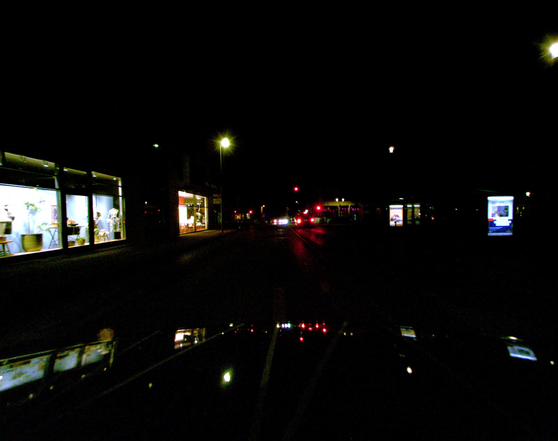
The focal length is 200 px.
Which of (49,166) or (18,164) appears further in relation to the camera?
(49,166)

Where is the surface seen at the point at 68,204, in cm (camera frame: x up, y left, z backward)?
(68, 902, -863)

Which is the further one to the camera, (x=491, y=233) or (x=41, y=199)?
(x=491, y=233)

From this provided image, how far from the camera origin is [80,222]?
910cm

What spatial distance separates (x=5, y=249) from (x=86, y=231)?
2.38m

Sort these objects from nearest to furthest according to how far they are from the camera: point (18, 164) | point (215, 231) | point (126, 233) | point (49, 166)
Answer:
point (18, 164)
point (49, 166)
point (126, 233)
point (215, 231)

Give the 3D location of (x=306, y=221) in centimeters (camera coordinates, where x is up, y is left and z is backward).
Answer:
(-16, -325, -2400)

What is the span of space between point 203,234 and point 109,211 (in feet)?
23.9

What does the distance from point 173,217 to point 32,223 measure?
25.3 ft

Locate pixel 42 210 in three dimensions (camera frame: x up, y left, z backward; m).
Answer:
(0.37, 9.04, -7.68)

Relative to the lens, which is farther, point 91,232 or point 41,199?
point 91,232

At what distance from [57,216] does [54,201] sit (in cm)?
61

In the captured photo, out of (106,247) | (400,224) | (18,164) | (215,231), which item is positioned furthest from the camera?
(215,231)

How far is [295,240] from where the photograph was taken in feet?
44.6

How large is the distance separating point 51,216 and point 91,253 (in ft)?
6.48

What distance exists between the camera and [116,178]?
10062 mm

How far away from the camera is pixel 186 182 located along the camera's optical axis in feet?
56.2

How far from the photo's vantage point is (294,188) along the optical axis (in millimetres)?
34224

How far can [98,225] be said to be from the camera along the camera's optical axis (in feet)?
32.8

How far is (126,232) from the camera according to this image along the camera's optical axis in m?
10.7

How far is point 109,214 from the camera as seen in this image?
1010cm

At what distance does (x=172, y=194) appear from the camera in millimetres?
14953

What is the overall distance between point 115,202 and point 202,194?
8110mm
